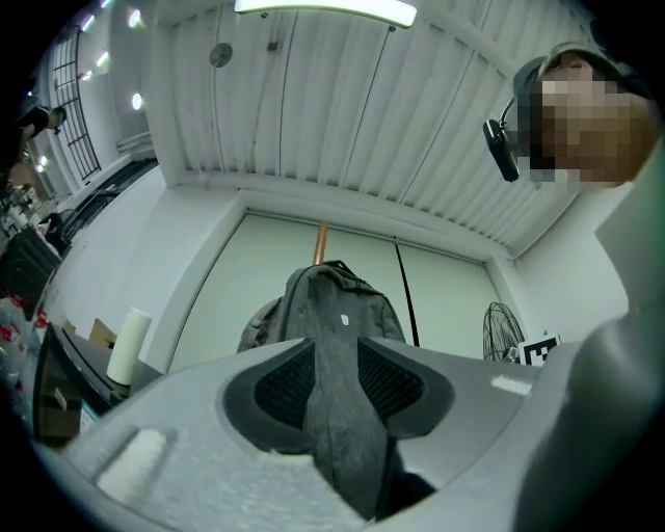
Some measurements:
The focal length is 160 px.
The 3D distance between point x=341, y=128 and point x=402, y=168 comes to 0.74 m.
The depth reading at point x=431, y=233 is 1.72 m.
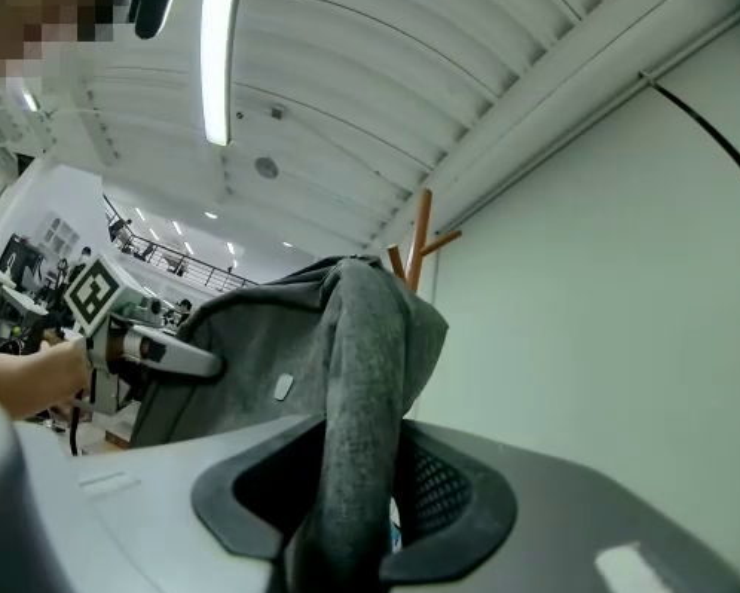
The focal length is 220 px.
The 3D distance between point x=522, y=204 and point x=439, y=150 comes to 0.77 m.
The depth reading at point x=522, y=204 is 1.10 m.
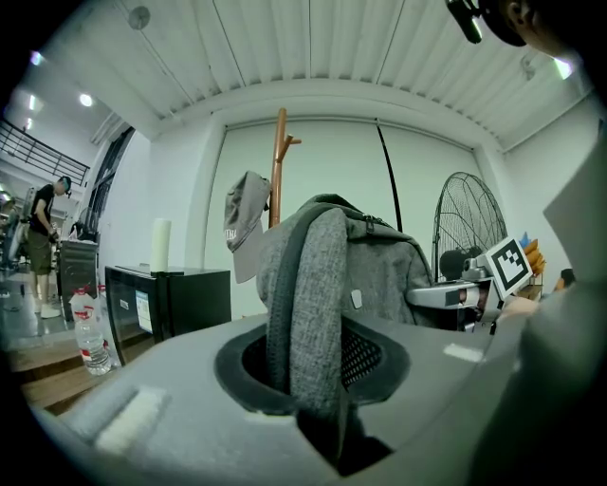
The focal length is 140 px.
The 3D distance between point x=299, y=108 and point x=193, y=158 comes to 1.19 m.
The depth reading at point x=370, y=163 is 1.18 m.
